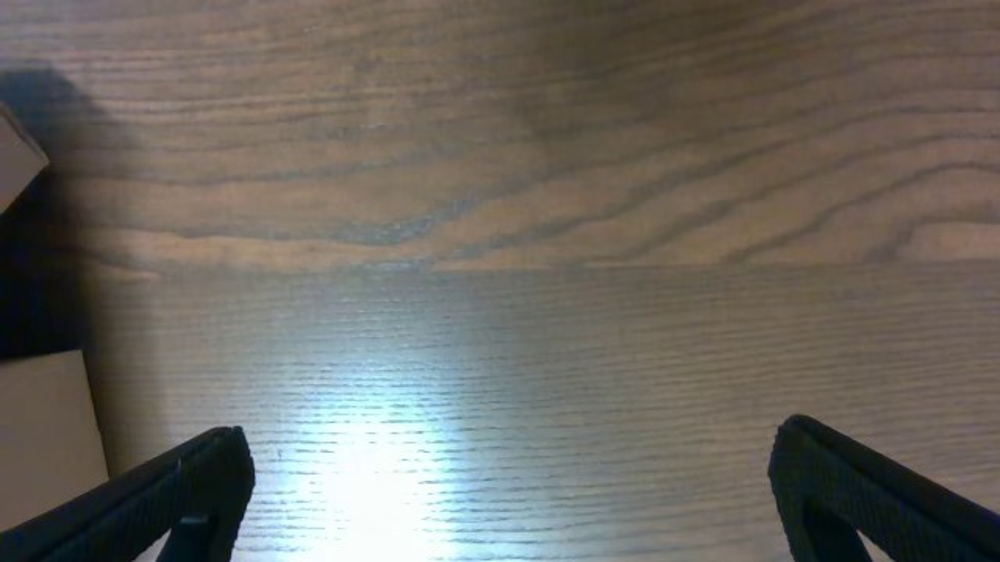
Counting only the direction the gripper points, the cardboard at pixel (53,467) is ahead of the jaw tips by 10.3cm.
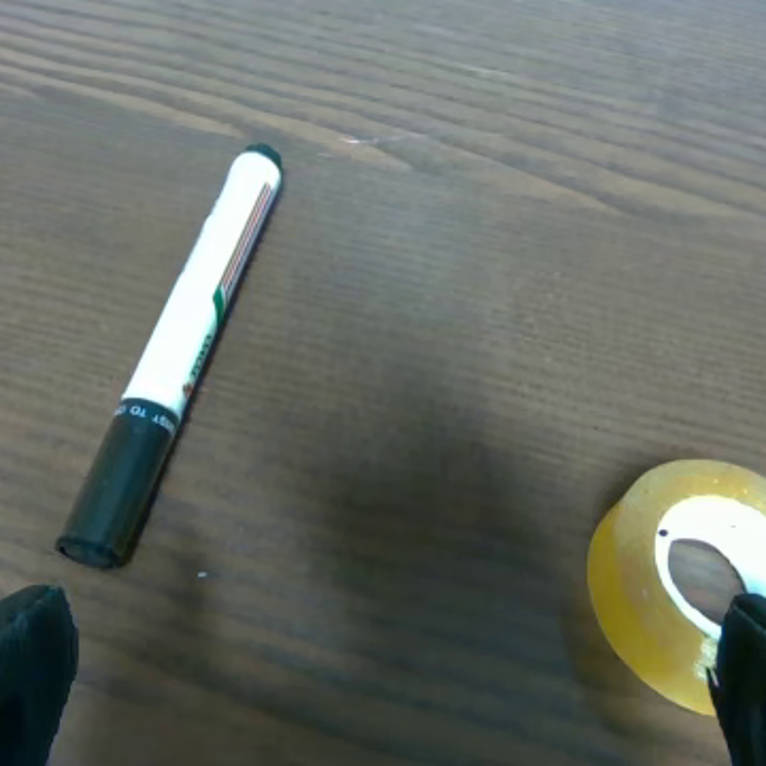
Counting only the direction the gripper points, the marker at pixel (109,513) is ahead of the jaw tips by 5.8cm.
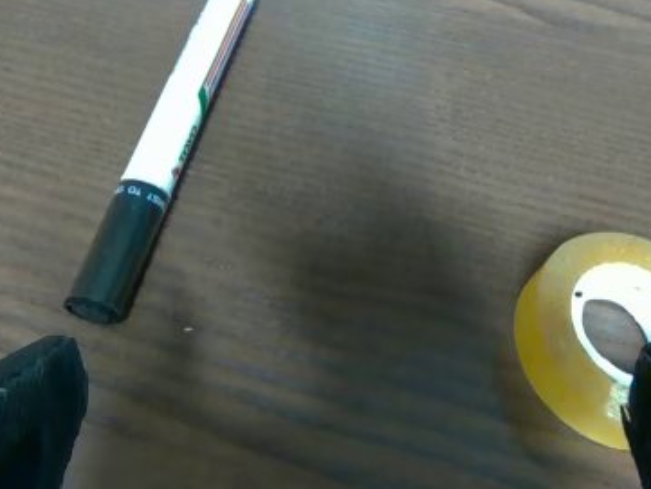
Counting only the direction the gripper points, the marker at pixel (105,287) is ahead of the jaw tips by 5.5cm.
